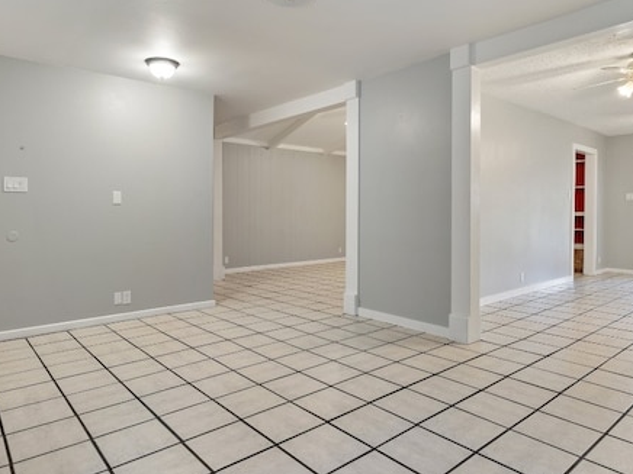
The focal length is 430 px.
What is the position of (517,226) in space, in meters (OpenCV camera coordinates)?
(2.69, -0.14, 5.77)

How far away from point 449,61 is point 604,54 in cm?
146

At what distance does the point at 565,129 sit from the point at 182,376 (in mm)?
6730

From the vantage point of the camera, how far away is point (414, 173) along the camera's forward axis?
4114mm

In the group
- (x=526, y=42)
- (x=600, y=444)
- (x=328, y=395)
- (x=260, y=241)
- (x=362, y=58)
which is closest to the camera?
(x=600, y=444)

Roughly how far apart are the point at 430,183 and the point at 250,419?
103 inches

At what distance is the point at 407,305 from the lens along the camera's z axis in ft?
13.9

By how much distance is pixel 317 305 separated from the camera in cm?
526

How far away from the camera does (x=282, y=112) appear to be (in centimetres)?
554

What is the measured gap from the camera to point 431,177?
398cm

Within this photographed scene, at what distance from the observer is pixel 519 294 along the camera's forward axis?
580cm

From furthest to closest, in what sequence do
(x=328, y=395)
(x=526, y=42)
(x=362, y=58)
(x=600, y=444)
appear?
(x=362, y=58)
(x=526, y=42)
(x=328, y=395)
(x=600, y=444)

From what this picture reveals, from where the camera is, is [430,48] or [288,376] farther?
[430,48]

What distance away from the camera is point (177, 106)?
15.5ft

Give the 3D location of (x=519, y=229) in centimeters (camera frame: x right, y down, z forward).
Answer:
(272, -11, 580)

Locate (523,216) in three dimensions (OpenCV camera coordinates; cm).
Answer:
(282, -29, 588)

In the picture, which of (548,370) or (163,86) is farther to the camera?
(163,86)

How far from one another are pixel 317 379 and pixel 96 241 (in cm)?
270

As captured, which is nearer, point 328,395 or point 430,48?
point 328,395

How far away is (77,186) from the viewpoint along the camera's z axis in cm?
412

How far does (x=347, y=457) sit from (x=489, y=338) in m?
2.32

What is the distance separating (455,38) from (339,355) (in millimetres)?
2685

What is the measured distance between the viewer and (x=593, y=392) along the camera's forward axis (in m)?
2.74
